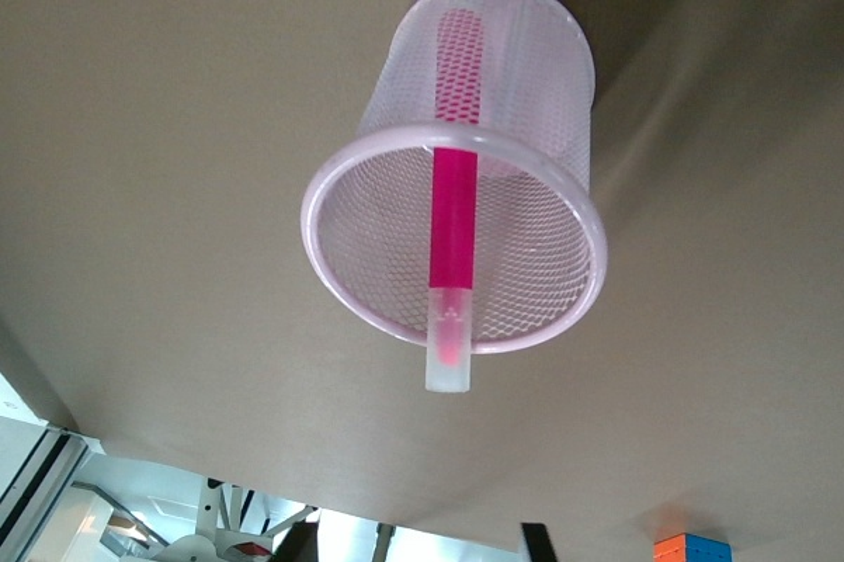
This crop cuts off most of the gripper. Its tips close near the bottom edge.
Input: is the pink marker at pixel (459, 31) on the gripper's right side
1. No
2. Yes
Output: 2
